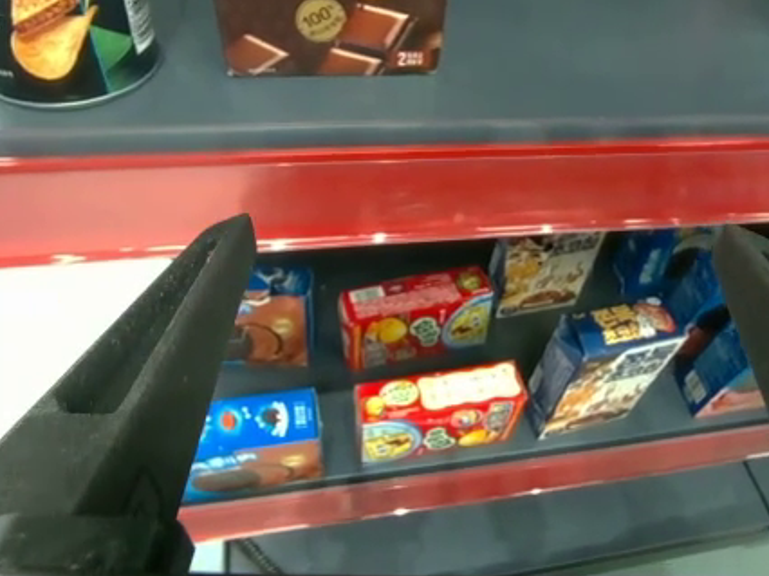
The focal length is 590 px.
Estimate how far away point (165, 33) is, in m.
0.253
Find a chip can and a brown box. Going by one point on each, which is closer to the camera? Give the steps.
Chip can: at (42, 2), depth: about 19.1 cm
Brown box: at (331, 6), depth: about 22.4 cm
Compare the depths: 19.1 < 22.4
Closer: chip can
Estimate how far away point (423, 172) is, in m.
0.236
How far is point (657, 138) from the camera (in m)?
0.255
